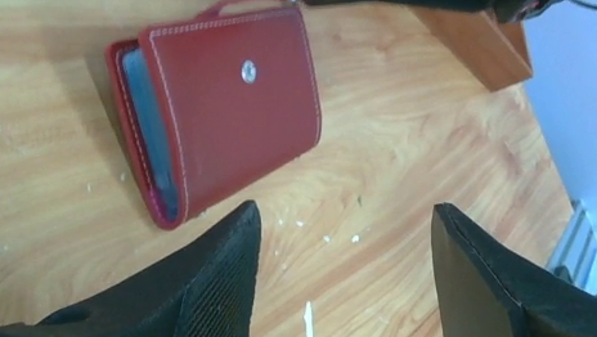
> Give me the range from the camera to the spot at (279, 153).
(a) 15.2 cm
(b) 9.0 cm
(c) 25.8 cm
c
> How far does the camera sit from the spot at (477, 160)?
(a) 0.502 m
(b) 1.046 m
a
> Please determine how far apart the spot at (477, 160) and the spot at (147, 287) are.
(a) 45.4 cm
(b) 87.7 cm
a
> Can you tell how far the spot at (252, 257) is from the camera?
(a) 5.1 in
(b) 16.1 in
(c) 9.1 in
a
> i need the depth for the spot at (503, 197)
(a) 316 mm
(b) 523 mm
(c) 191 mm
b
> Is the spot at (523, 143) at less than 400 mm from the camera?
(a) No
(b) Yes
a
